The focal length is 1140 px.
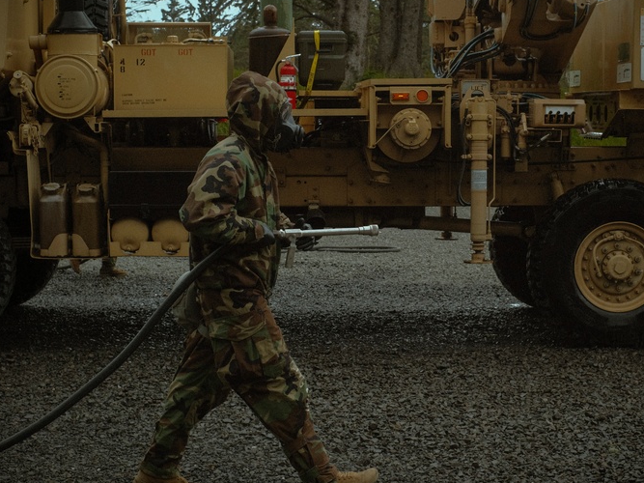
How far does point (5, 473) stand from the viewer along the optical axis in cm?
547

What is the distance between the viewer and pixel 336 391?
23.0ft

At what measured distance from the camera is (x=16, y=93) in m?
7.94

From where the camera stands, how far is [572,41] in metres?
8.83

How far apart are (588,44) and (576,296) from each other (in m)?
2.24

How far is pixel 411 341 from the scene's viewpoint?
8.82 meters

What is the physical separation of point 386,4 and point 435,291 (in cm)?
1366

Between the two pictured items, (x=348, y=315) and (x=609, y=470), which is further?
(x=348, y=315)

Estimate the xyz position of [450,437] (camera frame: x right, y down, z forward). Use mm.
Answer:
(677, 1031, 5997)

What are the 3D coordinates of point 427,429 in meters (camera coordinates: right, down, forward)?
(0.57, 1.01, 6.15)

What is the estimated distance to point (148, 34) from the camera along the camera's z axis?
9441 millimetres

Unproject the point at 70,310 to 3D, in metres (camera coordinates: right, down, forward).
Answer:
(-2.30, 0.63, 10.50)

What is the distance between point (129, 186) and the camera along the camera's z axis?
821 centimetres

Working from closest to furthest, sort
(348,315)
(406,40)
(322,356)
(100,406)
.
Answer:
(100,406)
(322,356)
(348,315)
(406,40)

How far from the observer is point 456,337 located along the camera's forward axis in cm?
902

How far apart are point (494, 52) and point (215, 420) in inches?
162

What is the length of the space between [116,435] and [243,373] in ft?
5.19

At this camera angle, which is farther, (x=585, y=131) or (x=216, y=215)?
(x=585, y=131)

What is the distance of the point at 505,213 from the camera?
995cm

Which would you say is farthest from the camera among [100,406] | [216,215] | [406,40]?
[406,40]

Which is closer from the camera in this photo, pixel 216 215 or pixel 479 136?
pixel 216 215

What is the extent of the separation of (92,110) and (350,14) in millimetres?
16199

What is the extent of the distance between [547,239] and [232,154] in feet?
12.9
